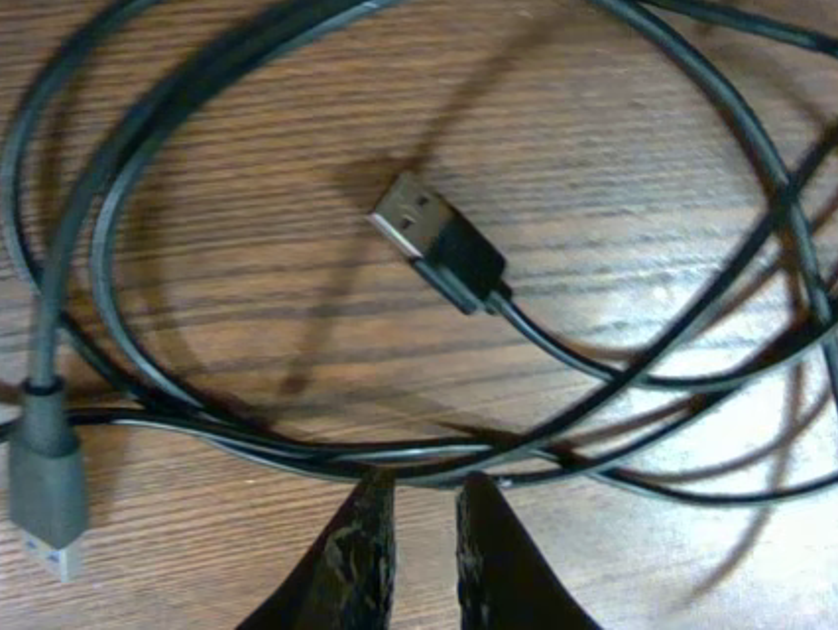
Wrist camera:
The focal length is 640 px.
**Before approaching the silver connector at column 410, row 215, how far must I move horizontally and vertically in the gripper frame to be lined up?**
The sideways and vertical offset from the gripper's axis to the silver connector at column 410, row 215 is 5 mm left and 26 mm up.

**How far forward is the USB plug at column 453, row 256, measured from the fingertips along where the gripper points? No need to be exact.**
The USB plug at column 453, row 256: 45 mm.

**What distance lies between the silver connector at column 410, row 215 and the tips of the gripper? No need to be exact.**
I estimate 58 mm.

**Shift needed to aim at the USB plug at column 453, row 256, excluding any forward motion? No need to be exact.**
The move is 3 mm right and 20 mm up.

